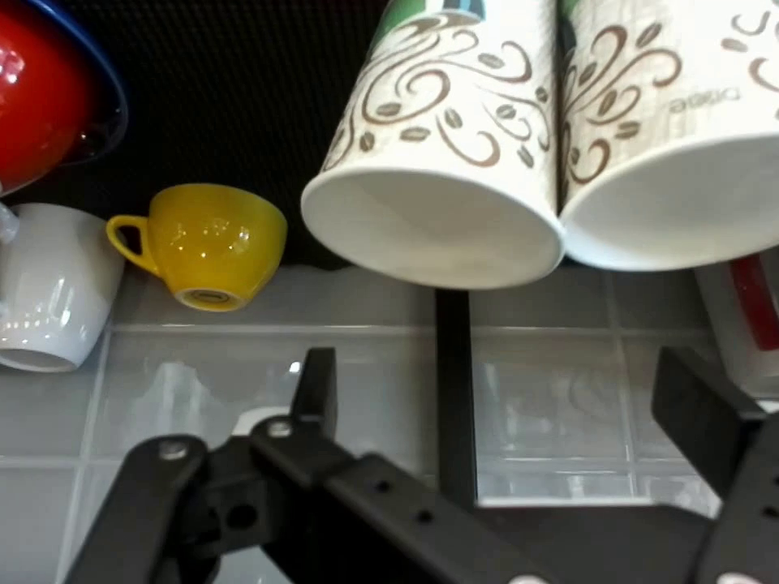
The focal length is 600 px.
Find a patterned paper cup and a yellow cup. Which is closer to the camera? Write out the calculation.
Patterned paper cup: at (440, 122), depth: about 16.6 cm
Yellow cup: at (217, 244), depth: about 38.0 cm
Comparison: 16.6 < 38.0
Closer to the camera: patterned paper cup
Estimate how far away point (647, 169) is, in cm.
15.9
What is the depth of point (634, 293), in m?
0.479
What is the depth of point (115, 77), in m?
0.258
